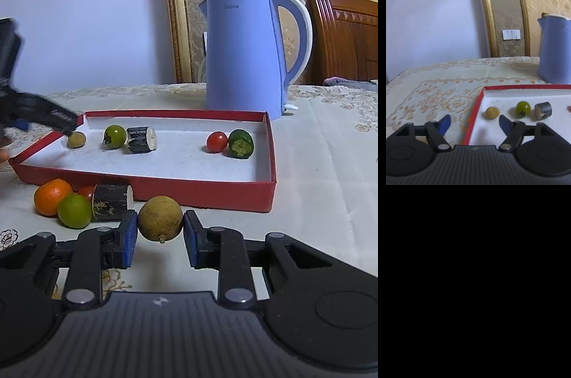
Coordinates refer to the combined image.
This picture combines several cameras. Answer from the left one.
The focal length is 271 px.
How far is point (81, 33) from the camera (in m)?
1.122
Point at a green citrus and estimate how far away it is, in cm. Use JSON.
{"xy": [74, 210], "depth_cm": 23.5}
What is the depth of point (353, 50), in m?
0.925
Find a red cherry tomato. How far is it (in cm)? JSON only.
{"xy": [216, 141], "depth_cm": 34.0}
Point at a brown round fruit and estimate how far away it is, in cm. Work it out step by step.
Pixel: (160, 218)
Opposite edges: (157, 241), (163, 195)
Apparent size = sqrt((163 - 157)^2 + (241 - 195)^2) = 46 px
True size: about 2.4 cm
Distance from the camera = focal length * true size / apparent size = 271 * 2.4 / 46 = 14.1 cm
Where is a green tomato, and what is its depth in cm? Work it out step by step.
Pixel: (114, 136)
Opposite edges: (115, 124), (115, 148)
Apparent size = 148 - 124 = 24 px
True size: about 3.5 cm
Distance from the camera = focal length * true size / apparent size = 271 * 3.5 / 24 = 39.5 cm
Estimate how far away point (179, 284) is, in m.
0.174
